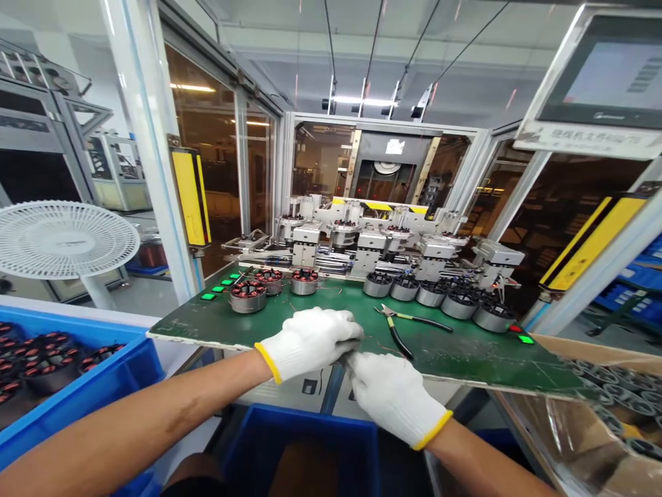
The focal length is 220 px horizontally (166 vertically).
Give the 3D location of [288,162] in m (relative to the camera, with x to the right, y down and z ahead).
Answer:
(-0.218, -0.585, 1.104)

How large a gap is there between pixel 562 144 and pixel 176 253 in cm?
80.4

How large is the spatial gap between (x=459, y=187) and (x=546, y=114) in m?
0.772

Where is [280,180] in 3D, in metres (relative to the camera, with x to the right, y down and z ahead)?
(-0.264, -0.475, 1.135)

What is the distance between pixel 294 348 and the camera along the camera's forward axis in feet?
0.786

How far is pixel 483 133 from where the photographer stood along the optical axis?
923mm

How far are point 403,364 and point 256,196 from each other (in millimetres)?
3403

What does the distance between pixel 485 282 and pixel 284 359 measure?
518mm

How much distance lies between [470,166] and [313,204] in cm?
81.5

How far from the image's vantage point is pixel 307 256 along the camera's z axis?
1.781ft

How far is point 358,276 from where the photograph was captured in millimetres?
566

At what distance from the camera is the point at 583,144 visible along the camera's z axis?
0.345 m

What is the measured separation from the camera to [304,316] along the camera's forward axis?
283 millimetres

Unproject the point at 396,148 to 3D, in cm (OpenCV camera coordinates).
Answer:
(19.7, -39.9, 64.7)

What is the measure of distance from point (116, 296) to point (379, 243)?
2.473 meters

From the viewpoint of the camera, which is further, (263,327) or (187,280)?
(187,280)

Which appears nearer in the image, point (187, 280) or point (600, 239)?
point (600, 239)

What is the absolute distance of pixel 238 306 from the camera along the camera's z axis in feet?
1.364

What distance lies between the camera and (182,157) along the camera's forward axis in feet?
1.315

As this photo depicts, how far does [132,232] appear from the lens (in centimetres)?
66.7
